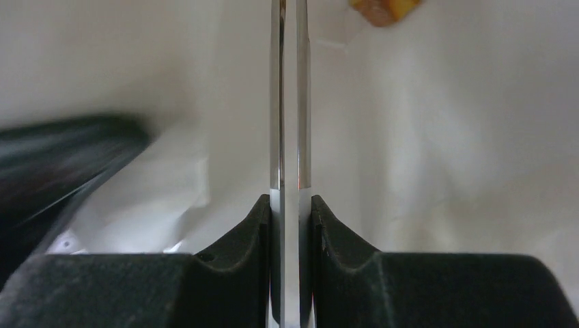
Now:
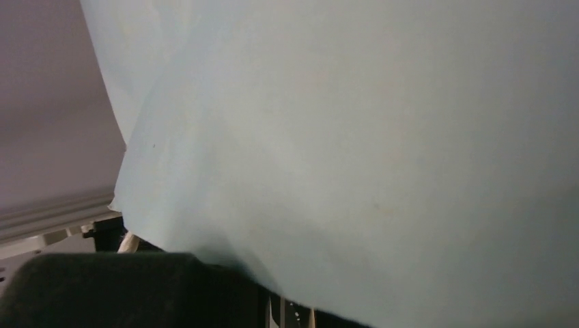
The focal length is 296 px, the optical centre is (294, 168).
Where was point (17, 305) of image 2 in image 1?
on the gripper
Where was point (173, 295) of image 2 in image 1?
on the gripper
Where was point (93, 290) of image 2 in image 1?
on the gripper
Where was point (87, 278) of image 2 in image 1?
on the gripper
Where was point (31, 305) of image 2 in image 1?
on the gripper
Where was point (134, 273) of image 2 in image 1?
on the gripper
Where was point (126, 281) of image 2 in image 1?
on the gripper
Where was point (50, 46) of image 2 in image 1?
out of view
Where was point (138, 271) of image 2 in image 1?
on the gripper
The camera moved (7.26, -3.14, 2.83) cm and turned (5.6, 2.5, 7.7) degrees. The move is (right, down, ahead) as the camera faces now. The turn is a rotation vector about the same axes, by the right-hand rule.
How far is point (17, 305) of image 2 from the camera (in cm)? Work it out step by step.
In image 1: it moves with the camera, so can't triangulate
Depth ≈ 3.1 cm
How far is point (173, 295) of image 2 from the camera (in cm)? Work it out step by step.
In image 1: it moves with the camera, so can't triangulate
Depth ≈ 3.2 cm
